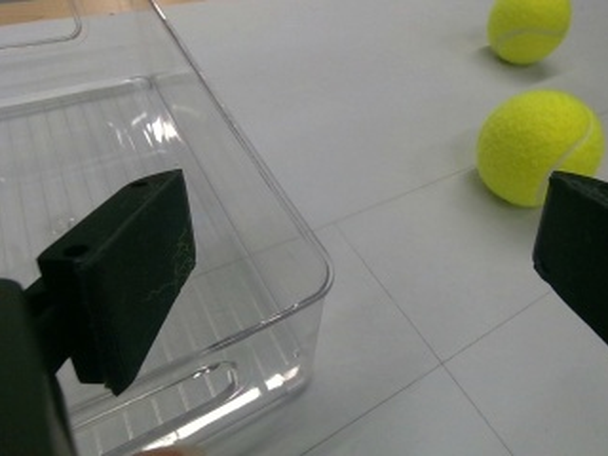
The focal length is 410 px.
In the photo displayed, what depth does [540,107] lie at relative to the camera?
0.204 meters

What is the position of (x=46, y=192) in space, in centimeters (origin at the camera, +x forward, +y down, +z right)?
(23.1, -1.9, -13.7)

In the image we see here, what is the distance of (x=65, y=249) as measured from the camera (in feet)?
0.228

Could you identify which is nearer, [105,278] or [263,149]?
[105,278]

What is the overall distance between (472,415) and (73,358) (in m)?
0.151

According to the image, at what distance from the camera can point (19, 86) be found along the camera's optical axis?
295mm

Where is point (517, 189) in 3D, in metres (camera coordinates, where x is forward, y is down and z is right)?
(0.217, -0.021, 0.117)

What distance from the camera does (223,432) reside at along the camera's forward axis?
15.6 cm

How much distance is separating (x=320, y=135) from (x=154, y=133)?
0.105 meters

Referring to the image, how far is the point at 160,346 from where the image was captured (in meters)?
0.177

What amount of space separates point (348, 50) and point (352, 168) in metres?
0.155

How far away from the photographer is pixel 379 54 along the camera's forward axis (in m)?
0.354

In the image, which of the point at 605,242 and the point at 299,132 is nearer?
the point at 605,242

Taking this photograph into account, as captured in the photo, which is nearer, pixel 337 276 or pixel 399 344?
pixel 399 344

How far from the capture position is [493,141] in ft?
0.720

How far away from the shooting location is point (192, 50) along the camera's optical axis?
0.341 m

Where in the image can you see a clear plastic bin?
(228,240)

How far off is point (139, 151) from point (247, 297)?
12.4 cm
